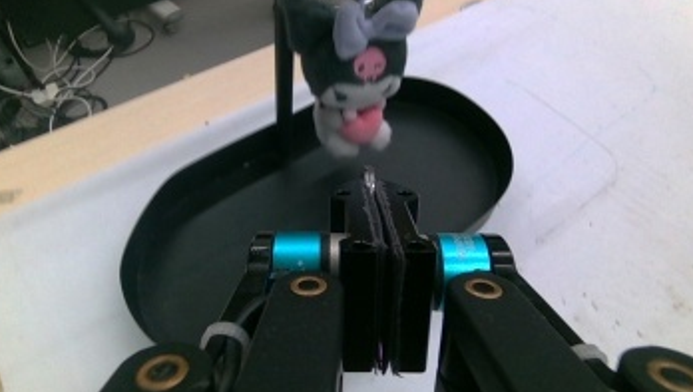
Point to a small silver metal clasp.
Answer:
(369, 172)

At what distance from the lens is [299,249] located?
3.43 inches

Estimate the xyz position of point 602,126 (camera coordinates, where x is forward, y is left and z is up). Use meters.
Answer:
(0.403, -0.233, 0.064)

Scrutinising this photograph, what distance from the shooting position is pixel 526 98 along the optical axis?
417 millimetres

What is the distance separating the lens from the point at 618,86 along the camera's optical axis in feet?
1.436

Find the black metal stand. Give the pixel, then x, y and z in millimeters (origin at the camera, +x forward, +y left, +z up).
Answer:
(285,78), at (277, 39, 75)

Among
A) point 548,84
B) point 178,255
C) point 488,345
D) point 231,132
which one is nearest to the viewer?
point 488,345

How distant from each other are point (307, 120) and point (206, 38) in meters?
1.274

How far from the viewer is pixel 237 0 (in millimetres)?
1582

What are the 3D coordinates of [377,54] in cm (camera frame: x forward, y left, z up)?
(24.3, -1.7, 7.9)

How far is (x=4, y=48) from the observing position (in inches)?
44.64

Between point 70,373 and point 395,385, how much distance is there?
193 millimetres

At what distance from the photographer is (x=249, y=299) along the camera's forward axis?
7.8 cm

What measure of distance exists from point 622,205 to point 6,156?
0.510 m

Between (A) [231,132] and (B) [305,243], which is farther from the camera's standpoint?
(A) [231,132]

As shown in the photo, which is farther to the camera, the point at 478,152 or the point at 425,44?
the point at 425,44

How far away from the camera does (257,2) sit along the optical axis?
1585 millimetres

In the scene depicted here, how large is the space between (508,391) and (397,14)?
0.207m

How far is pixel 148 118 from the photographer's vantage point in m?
0.390
